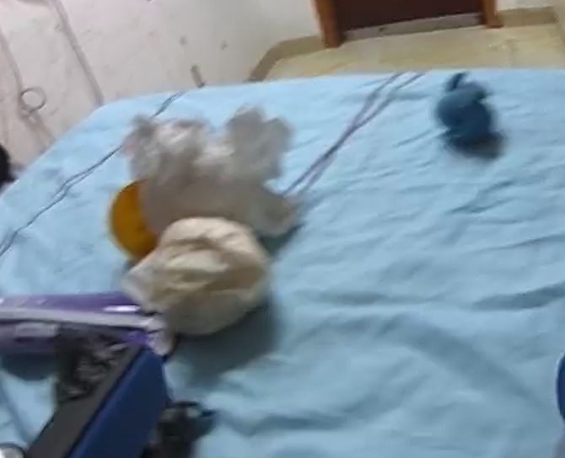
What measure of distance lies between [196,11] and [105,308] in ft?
6.676

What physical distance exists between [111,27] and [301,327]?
160.1 cm

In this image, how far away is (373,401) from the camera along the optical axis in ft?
0.555

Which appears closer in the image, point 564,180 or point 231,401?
point 231,401

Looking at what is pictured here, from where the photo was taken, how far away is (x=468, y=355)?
0.169 m

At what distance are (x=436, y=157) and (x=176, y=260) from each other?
14.7cm

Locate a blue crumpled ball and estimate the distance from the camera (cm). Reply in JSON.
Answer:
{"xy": [465, 113], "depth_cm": 25.6}

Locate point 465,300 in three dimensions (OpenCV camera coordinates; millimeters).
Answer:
(69, 28, 188)

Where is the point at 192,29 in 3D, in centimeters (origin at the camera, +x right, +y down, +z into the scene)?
(-38.5, -80.9, 199.8)

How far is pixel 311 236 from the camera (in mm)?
250

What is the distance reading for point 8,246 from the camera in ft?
1.140

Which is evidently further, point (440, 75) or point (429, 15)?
point (429, 15)

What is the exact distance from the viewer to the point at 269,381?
0.623 ft

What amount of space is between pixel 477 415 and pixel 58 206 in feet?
1.072

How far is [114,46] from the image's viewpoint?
61.05 inches

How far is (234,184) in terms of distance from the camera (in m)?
0.244

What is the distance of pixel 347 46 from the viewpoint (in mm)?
2547

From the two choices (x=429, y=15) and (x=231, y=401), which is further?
(x=429, y=15)

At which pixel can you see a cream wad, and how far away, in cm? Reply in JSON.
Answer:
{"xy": [204, 273], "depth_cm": 20.5}
